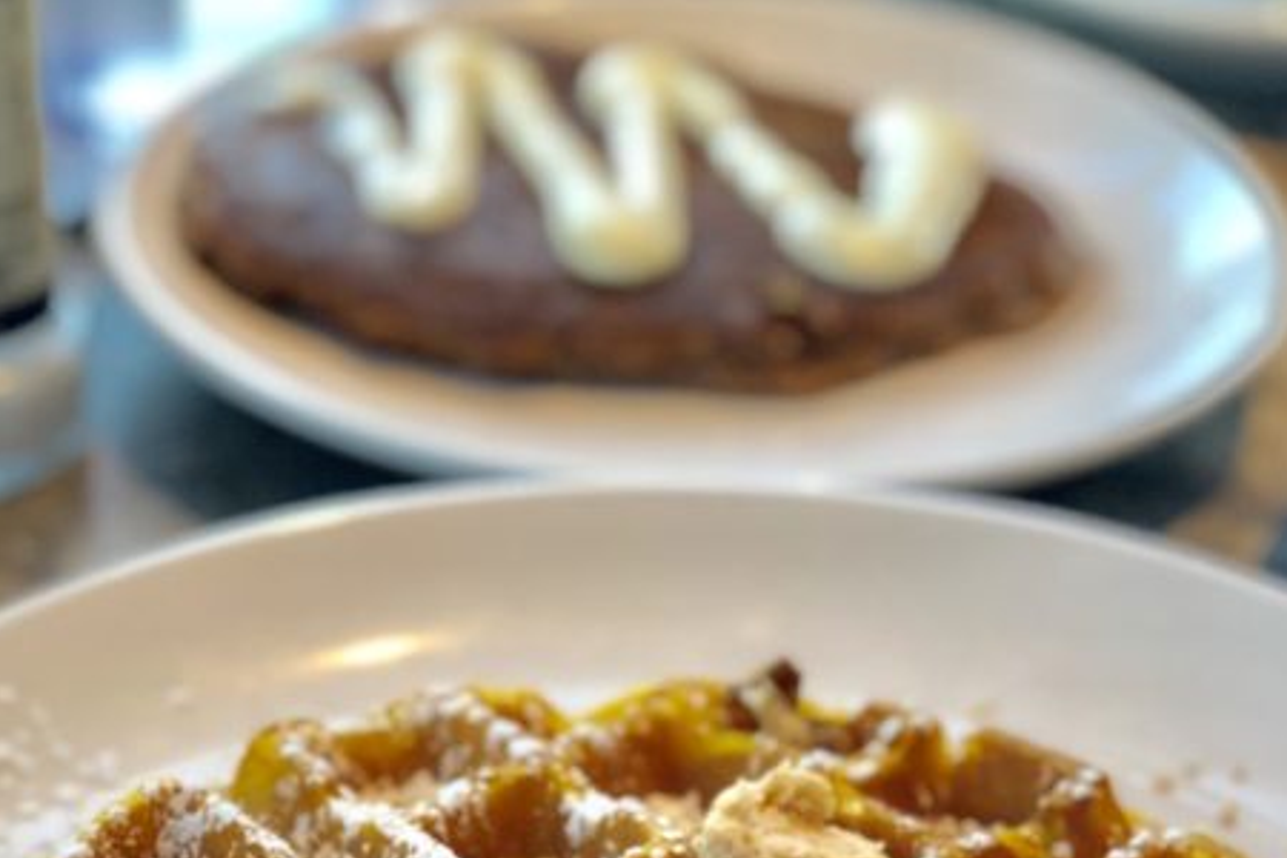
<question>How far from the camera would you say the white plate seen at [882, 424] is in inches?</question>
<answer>28.7 in.</answer>
